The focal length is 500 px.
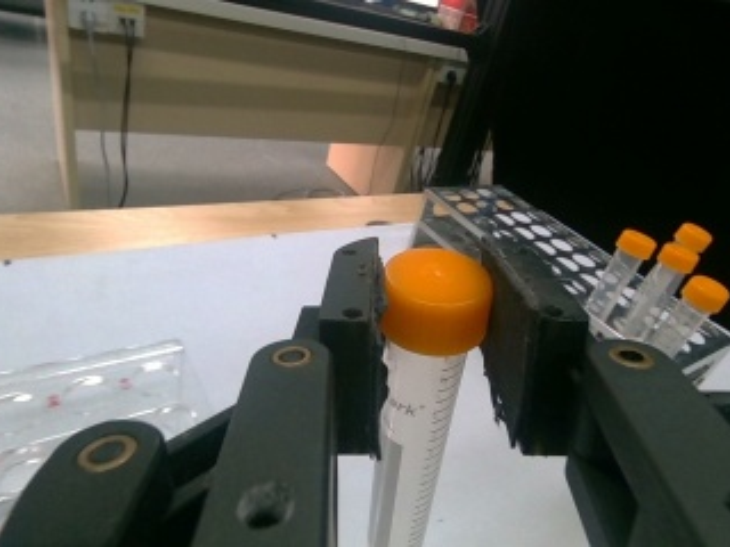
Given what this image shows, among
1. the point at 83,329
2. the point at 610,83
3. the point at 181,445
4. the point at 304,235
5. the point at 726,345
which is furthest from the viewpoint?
the point at 610,83

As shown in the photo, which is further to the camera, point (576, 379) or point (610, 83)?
point (610, 83)

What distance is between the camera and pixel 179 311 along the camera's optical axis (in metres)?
0.343

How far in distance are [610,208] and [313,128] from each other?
964 mm

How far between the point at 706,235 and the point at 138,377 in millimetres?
361

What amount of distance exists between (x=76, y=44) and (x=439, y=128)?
1.165 m

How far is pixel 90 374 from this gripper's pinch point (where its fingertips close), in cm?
15.1

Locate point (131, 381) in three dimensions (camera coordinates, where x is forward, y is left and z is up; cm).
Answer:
(19.8, 9.3, -4.3)

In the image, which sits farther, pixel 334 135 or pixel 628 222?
pixel 334 135

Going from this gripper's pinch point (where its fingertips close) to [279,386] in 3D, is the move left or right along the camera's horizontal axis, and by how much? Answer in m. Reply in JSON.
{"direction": "left", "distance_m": 0.024}

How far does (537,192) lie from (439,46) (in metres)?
0.595

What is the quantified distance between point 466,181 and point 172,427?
5.034 ft

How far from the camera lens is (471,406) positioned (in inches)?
13.04

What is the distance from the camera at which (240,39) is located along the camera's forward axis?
1.413 meters

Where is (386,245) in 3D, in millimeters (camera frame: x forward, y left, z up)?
(489, -22, 28)

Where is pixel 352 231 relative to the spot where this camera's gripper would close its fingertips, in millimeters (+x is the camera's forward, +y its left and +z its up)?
(388, 25, 44)

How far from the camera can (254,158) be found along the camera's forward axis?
2336 mm

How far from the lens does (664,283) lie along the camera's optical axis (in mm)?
318

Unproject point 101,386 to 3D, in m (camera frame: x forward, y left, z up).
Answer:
(0.192, 0.101, -0.043)

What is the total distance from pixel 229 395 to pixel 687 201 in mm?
1111

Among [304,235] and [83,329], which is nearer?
[83,329]

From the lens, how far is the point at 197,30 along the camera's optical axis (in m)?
1.355

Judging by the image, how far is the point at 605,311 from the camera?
0.327 metres

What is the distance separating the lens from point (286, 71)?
1523mm

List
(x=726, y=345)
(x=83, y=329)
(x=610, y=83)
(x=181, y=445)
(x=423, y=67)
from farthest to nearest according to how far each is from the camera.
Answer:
(x=423, y=67)
(x=610, y=83)
(x=726, y=345)
(x=83, y=329)
(x=181, y=445)

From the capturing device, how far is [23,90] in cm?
243.2

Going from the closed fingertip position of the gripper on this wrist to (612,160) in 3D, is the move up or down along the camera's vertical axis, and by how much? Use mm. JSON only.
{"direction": "up", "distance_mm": 280}
